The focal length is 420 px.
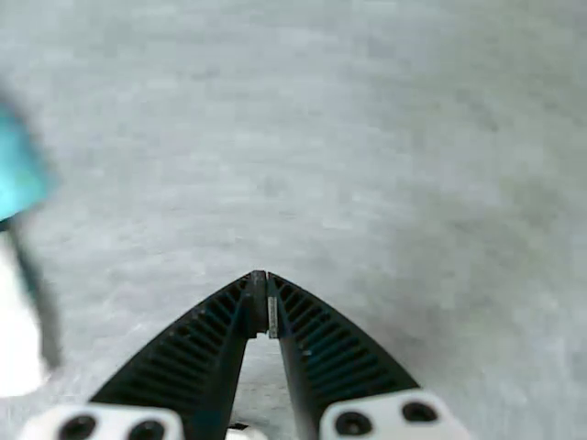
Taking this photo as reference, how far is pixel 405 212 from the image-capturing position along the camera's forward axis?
20.9 centimetres

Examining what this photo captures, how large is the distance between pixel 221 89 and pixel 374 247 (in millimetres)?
110

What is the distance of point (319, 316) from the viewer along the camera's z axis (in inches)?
4.17

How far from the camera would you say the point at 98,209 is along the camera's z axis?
0.208 m

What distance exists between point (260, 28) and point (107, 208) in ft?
0.369

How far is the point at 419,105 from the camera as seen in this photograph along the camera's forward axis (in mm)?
185

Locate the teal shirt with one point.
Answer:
(18, 175)

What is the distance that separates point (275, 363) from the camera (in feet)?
0.843

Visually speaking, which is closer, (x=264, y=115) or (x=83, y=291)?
(x=264, y=115)

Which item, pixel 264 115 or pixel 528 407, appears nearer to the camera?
pixel 264 115

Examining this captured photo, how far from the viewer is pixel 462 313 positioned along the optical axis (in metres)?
0.241

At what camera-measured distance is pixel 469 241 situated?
0.218 m

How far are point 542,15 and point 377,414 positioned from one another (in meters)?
0.175

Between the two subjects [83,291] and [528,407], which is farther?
[528,407]

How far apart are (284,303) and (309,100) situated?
0.103 meters

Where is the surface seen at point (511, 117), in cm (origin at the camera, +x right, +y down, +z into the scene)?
(10.3, -4.4, 18.8)

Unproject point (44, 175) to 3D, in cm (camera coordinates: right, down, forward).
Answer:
(-11.0, -1.8, 19.4)

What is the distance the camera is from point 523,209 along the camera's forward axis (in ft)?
0.689
